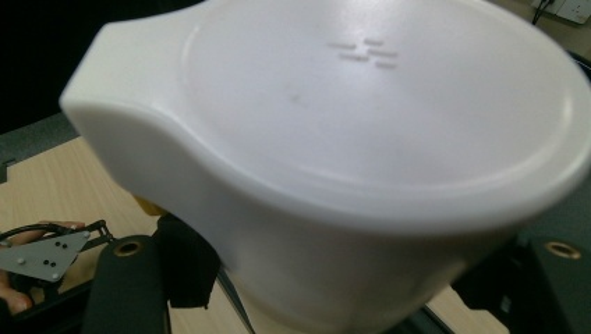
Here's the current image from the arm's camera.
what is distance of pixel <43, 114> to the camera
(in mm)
Somewhere near 1267 mm.

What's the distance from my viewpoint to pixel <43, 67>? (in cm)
Estimated at 114.4 cm.

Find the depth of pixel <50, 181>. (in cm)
Maybe 53.0 cm.

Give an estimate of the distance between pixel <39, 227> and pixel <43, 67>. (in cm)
Approximately 106.8 cm.

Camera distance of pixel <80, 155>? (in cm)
The depth is 57.1 cm.

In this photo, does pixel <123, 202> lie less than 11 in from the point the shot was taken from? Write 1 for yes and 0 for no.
0

